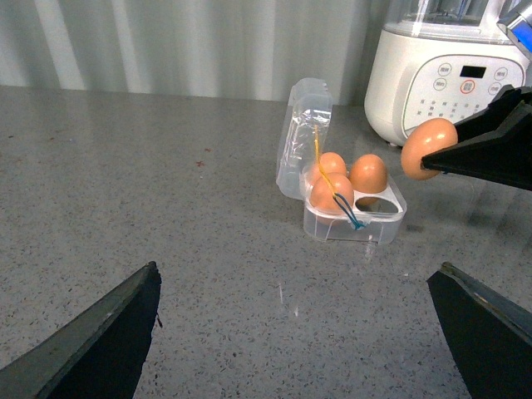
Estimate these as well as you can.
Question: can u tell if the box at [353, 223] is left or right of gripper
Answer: Right.

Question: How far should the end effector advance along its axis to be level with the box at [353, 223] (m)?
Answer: 0.179 m.

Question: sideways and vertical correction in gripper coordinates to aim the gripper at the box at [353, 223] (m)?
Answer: Right: 0.073 m and down: 0.099 m.

